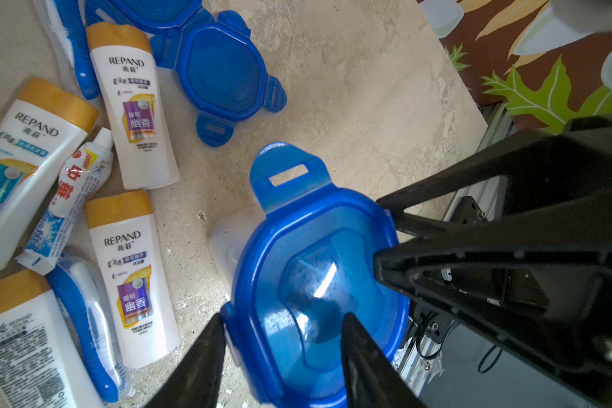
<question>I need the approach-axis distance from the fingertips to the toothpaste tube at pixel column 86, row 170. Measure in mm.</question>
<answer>102 millimeters</answer>
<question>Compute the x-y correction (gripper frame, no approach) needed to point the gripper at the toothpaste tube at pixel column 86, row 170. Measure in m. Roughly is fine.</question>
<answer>left: 0.15 meters and up: 0.02 meters</answer>
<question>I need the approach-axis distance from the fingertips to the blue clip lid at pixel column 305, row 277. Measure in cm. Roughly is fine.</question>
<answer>1 centimeter</answer>
